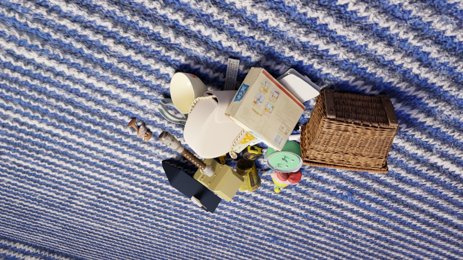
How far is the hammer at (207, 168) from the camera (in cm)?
115.2
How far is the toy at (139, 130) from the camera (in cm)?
117.7
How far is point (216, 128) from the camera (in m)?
0.912
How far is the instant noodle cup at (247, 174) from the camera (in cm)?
125.4
